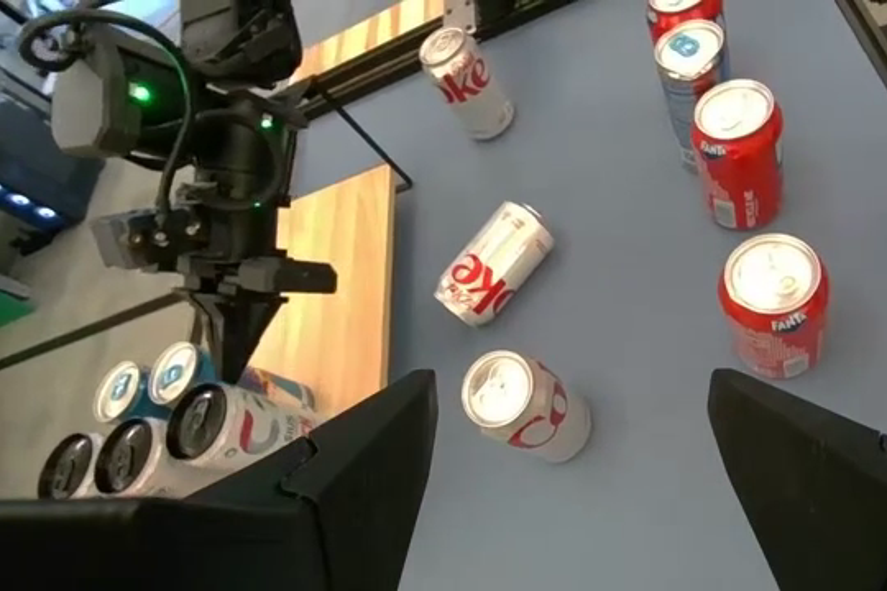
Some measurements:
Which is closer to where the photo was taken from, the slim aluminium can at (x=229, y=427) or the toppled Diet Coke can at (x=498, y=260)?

slim aluminium can

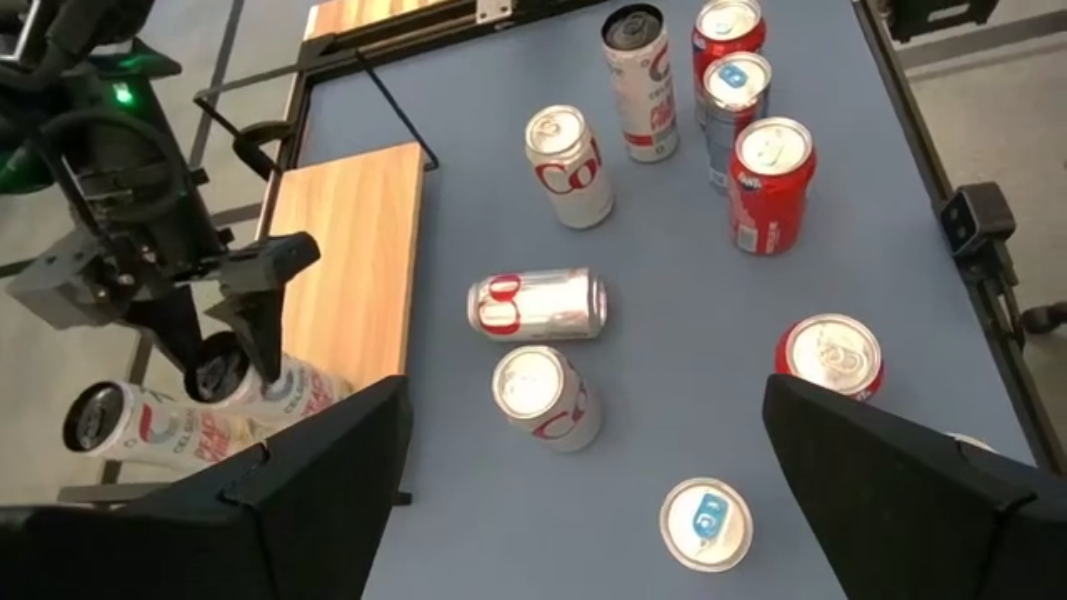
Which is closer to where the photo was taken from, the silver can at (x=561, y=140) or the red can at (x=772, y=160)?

red can

